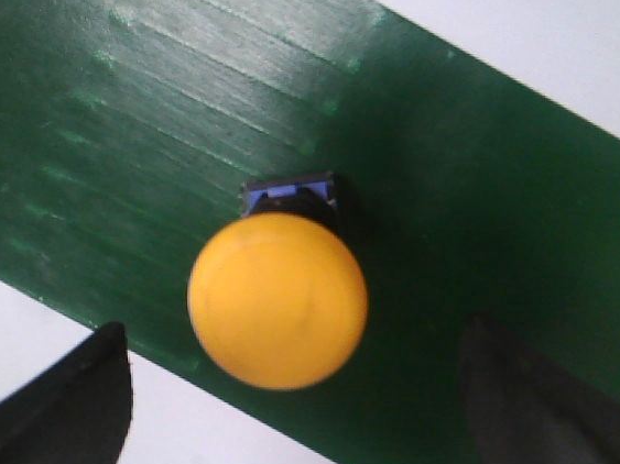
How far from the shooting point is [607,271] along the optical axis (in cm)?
18.6

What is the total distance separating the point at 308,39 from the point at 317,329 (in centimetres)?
10.3

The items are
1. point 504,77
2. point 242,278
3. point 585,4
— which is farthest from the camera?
point 585,4

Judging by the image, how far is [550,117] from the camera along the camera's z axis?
0.17 m

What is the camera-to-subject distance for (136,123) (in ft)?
0.59

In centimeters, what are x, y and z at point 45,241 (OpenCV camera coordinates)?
(-9.4, 0.3, 19.2)

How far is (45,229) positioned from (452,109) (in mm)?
145

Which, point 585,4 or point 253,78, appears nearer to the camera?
point 253,78

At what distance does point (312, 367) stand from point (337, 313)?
0.48 inches

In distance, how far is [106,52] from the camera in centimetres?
17.6

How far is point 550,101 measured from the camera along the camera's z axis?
0.17m

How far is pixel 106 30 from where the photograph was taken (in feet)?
0.57

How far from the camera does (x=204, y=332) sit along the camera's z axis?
112 millimetres

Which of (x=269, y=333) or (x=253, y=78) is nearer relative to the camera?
(x=269, y=333)

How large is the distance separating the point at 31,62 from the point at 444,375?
17.8 cm

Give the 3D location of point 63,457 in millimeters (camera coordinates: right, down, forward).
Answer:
(-38, 34, 83)

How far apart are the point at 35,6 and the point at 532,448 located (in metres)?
0.19

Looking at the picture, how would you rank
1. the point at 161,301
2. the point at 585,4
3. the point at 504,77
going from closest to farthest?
the point at 504,77 → the point at 161,301 → the point at 585,4

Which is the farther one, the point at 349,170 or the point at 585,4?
the point at 585,4

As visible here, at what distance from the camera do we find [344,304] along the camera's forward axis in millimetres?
109

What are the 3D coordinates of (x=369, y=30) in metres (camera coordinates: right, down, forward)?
(0.019, -0.064, 0.170)

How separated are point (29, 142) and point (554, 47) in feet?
0.70

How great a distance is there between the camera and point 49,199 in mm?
188
